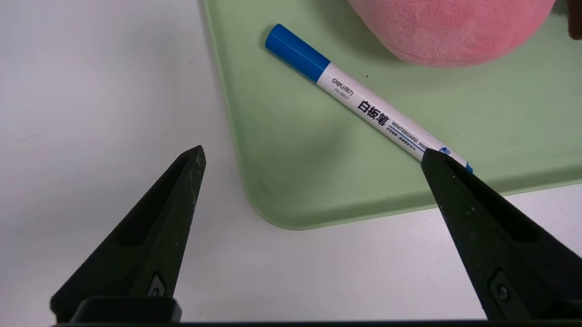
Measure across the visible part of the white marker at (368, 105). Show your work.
Physical size ≈ 1.5 cm
Endpoints: (360, 116), (376, 95)
Size in pixels = √((376 - 360)² + (116 - 95)²) = 26 px
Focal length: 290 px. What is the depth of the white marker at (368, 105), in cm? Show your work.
Depth = focal length · physical size / size in pixels = 290 · 1.5 / 26 = 16.7 cm
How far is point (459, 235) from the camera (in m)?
0.097
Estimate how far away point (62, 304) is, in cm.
6.0
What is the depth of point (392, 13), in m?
0.124
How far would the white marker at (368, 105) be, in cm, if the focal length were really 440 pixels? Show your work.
Depth = focal length · physical size / size in pixels = 440 · 1.5 / 26 = 25.4 cm
